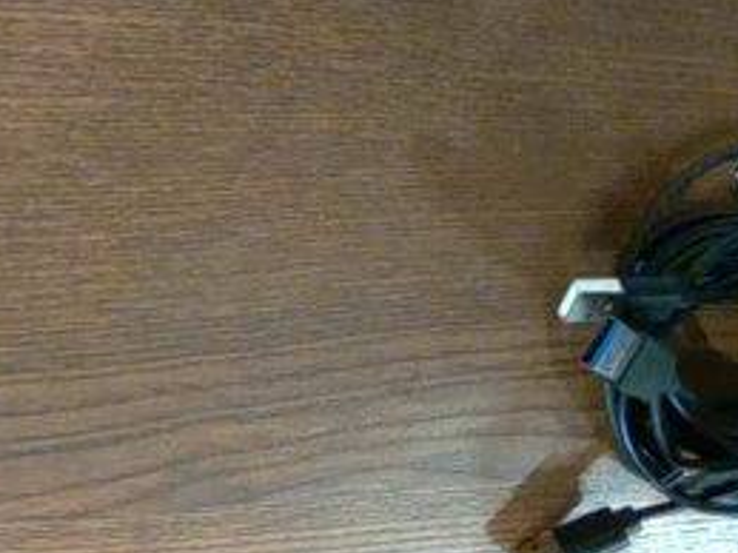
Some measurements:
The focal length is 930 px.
1. how far is point (614,386) from point (246,38) in real life
No need to be exact.
~124 mm
2. Distance of point (246,38) from the lens? No need to be exact.
~218 mm
3. What distance separates point (454,47) from point (212,386)? No need to be exact.
~104 mm
4. What's the distance from my viewpoint to point (659,357)? No need to be exact.
~228 mm
